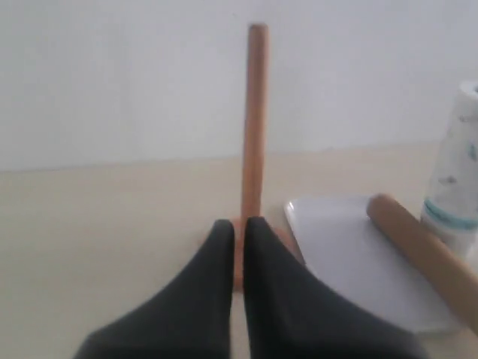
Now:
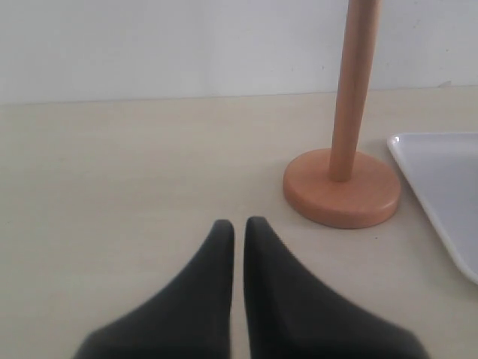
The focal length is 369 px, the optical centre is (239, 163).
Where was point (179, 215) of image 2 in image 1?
[117, 292]
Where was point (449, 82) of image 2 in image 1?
[332, 148]
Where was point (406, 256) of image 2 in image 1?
hidden
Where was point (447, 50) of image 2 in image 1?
[327, 126]
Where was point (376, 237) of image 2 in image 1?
hidden
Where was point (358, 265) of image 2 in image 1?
hidden
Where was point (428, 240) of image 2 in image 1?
hidden
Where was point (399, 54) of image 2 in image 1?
[292, 129]
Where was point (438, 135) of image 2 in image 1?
[321, 200]
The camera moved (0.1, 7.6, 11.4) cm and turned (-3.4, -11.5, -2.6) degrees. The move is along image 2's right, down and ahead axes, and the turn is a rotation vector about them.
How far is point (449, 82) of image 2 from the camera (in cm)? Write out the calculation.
In image 1: (332, 148)
Lens distortion: small
Without the rotation = (332, 148) rotated by (3.4, 11.5, 2.6) degrees = (418, 130)
Parallax in y = 130 − 82 = 48 px
Pixels from centre = 130 − 163 = -33 px
Depth = (focal length × move down − pixels from centre × move ahead) ÷ parallax = (369 × 7.6 − (-33) × 11.4) ÷ 48 = (2804.4 − (-376.2)) ÷ 48 = 3180.6 ÷ 48 = 66.3 cm
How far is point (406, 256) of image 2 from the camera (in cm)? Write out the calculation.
In image 1: hidden, so can't triangulate
Depth by eye ≈ 34.3 cm
